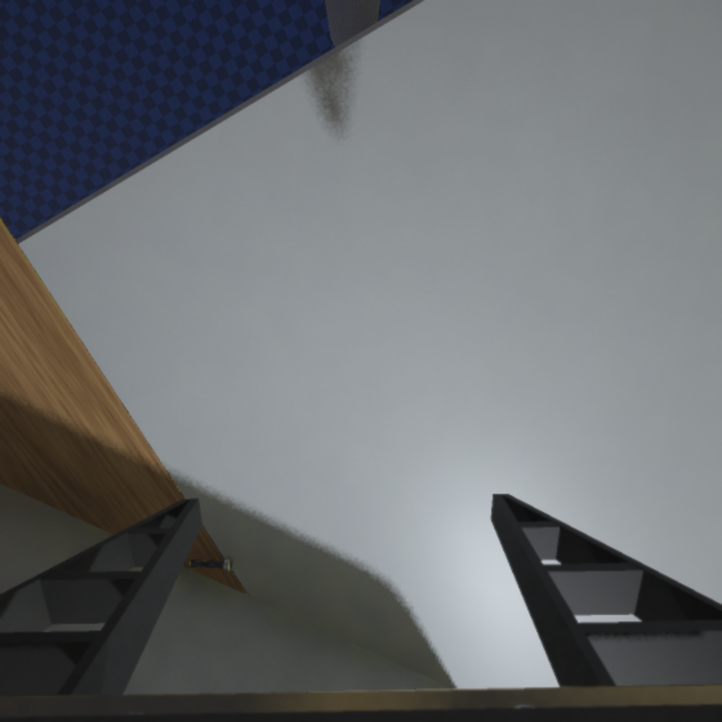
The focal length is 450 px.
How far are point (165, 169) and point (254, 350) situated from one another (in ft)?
0.201

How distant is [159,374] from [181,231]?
0.050m

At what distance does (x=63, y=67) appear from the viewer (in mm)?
874

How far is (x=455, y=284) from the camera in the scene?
0.147m

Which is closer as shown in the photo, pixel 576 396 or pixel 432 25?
pixel 432 25

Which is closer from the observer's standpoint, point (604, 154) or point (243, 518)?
point (604, 154)

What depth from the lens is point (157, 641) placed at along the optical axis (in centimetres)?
15.0

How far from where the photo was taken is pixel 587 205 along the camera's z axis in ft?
0.457

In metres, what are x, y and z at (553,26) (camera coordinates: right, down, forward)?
(0.054, -0.093, 0.125)

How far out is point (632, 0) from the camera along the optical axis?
0.403ft

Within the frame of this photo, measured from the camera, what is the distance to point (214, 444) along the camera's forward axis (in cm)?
16.4

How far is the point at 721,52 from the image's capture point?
0.416 feet

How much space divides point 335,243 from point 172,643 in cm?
14.5

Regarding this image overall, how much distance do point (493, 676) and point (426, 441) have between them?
4.82 inches

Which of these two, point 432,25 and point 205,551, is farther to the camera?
point 205,551

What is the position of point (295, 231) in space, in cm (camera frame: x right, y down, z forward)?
(-2.0, -4.1, 14.1)

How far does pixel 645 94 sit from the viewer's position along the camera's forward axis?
0.427 feet

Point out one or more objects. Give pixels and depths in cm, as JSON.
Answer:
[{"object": "bolt", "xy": [213, 564], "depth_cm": 17.5}]
